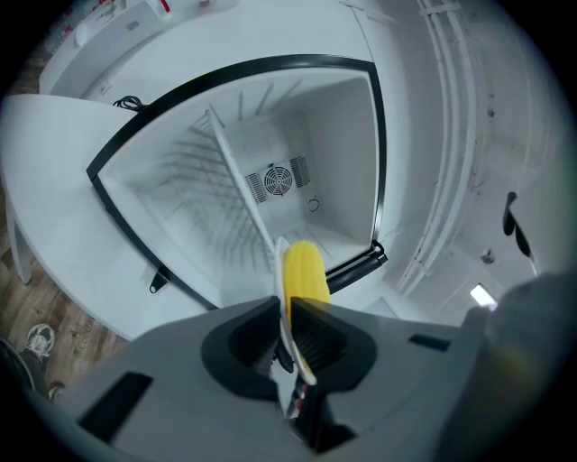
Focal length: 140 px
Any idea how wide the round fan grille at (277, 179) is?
It measures about 8 centimetres.
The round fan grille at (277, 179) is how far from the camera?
Depth: 35 centimetres.
